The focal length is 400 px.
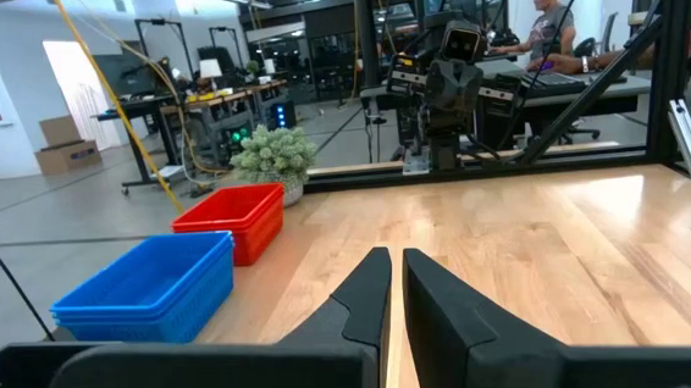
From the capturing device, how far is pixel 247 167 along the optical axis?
0.696 meters

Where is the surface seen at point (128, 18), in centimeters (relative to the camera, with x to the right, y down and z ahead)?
(-260.5, -210.9, 482.9)

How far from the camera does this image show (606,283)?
0.379 metres

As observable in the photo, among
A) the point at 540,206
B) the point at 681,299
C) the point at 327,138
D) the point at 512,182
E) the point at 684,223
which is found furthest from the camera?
the point at 327,138

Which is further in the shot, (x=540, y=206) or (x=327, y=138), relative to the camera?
(x=327, y=138)

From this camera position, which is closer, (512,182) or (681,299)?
(681,299)

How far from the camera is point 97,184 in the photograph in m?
4.892

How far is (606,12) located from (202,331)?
464.6 centimetres

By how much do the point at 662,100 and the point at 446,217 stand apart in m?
0.412

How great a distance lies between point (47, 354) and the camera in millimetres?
313

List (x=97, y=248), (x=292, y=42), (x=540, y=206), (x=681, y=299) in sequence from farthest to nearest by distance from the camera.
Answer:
(x=292, y=42) → (x=97, y=248) → (x=540, y=206) → (x=681, y=299)

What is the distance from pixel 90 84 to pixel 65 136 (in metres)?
0.735

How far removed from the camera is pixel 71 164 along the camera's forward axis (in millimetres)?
5136

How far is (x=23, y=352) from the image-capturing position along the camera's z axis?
1.035 ft

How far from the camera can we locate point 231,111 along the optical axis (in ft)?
14.747

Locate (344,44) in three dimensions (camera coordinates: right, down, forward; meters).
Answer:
(-0.004, -1.790, 4.758)

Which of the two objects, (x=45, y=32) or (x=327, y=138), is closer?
(x=327, y=138)

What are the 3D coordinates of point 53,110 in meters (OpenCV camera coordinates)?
(-3.715, -1.063, 5.108)

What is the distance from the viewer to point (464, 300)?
2.84 inches

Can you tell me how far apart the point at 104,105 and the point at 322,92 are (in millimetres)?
2923

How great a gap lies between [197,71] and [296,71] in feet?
3.812

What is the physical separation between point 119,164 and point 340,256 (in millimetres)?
5670

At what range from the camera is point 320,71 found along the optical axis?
4.901 metres
